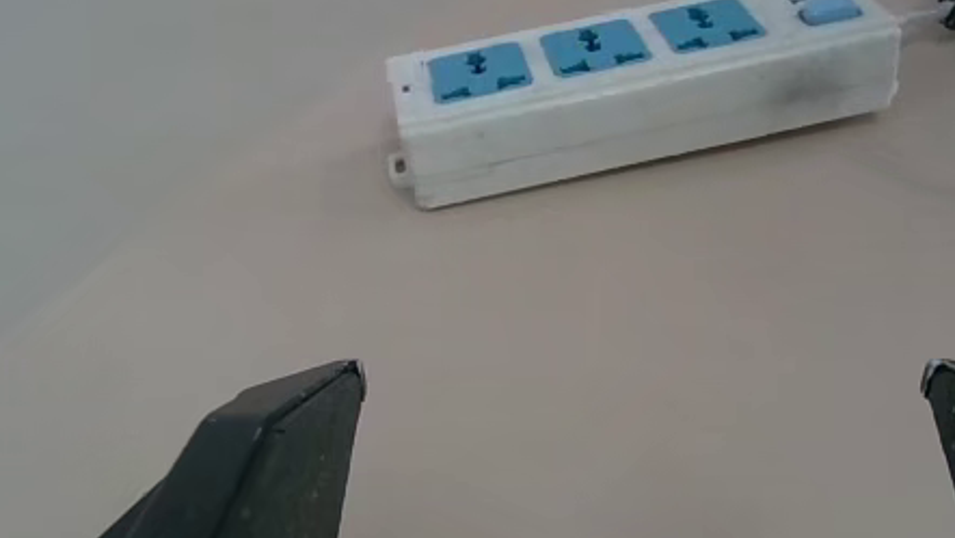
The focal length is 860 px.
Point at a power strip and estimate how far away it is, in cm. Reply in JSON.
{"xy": [660, 81], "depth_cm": 29.2}
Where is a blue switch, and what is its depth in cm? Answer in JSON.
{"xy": [828, 9], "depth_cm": 30.3}
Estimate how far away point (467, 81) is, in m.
0.303
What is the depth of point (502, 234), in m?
0.302
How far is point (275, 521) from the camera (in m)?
0.073
